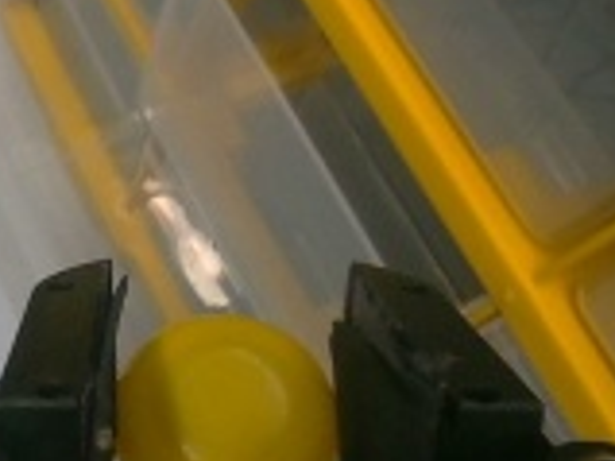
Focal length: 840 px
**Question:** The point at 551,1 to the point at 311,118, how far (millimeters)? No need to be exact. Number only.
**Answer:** 158

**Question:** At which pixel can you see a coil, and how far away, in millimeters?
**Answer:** No coil in this image

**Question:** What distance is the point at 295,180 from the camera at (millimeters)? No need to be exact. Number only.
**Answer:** 218

